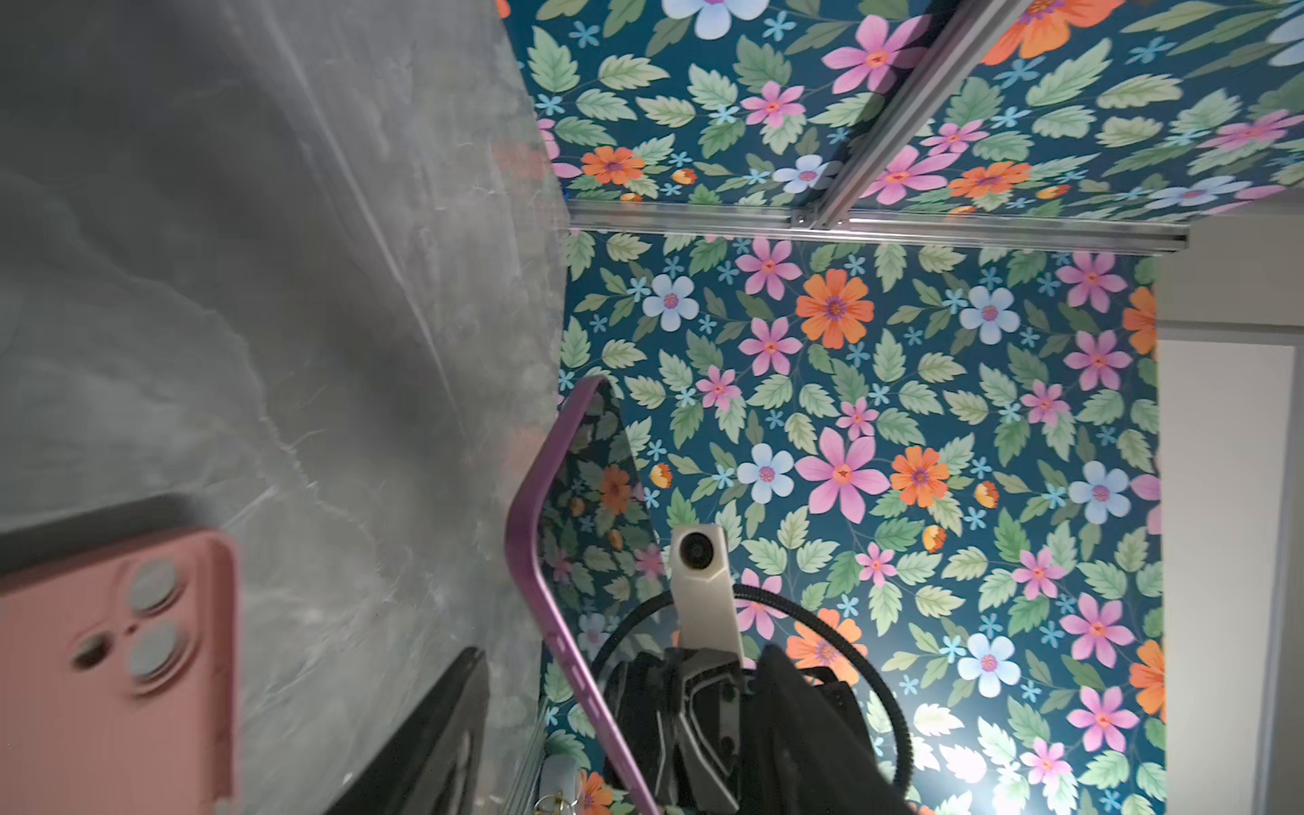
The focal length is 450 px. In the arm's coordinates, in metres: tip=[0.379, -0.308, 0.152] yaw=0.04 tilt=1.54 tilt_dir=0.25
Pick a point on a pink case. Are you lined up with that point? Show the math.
Pink case: at (111, 742)
Spot straight below the gripper: left of the picture
Error right in the picture ≈ 0.014 m
Error up in the picture ≈ -0.036 m
Picture right, in the arm's axes = (cos(yaw), sin(yaw)) = (cos(0.04), sin(0.04)) = (0.999, 0.040)
Picture up, in the arm's axes = (-sin(yaw), cos(yaw)) = (-0.040, 0.999)
Move = error right * picture right + error up * picture up = 0.014 * (0.999, 0.040) + (-0.036) * (-0.040, 0.999) = (0.015, -0.035) m
Target = tip + move = (0.379, -0.308) + (0.015, -0.035) = (0.394, -0.343) m
Distance to move = sqrt(0.015^2 + (-0.035)^2) = 0.038 m
Lined up (within 0.02 m)? 0.038 >= 0.02, so no
